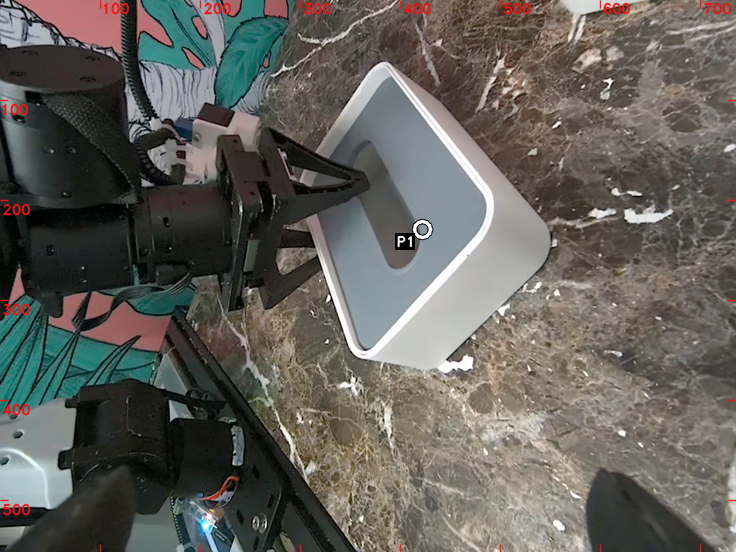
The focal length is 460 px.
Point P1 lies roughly 7.0 inches from the fingertips.
